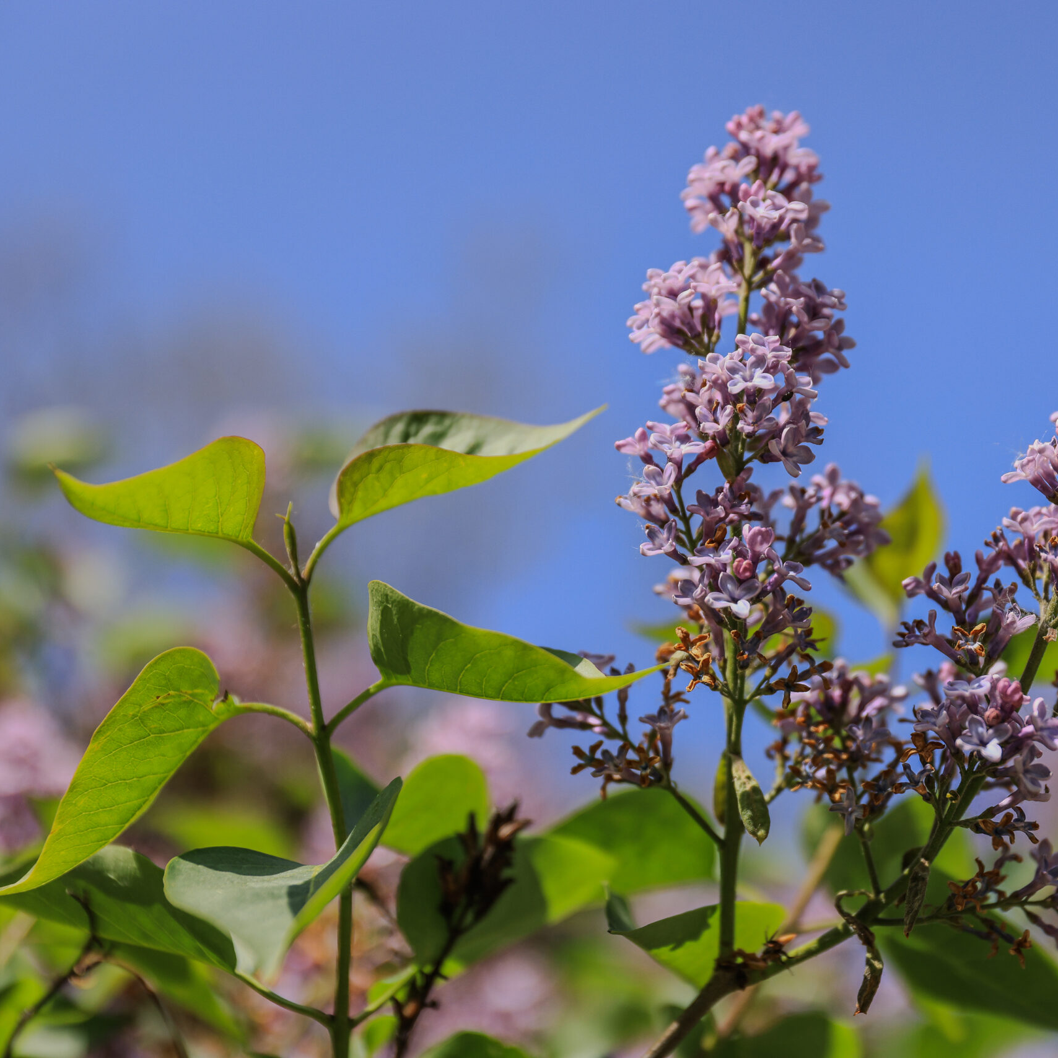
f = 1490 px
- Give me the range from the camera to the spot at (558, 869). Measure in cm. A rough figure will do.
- 44 centimetres
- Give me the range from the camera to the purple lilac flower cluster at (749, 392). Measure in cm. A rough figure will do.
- 36 centimetres
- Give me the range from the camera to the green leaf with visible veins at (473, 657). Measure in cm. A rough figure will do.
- 34 centimetres
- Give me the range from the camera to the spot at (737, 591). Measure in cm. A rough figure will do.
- 35 centimetres
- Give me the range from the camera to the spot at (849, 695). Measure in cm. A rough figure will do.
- 38 centimetres
